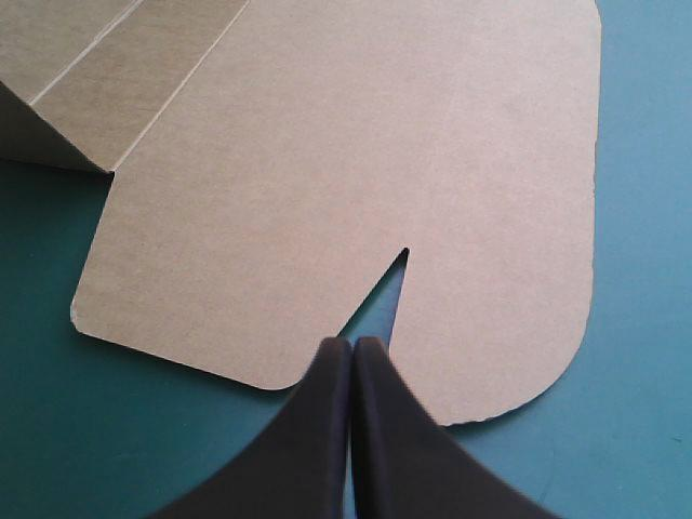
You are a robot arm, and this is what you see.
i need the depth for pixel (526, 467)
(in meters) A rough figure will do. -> ~0.23 meters
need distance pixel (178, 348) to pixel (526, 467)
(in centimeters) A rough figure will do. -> ~17 centimeters
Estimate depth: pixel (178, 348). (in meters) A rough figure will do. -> ~0.26 meters
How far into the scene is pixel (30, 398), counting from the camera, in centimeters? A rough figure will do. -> ~25 centimeters
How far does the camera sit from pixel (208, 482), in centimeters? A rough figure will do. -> ~7 centimeters
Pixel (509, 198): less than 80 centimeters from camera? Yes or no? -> yes
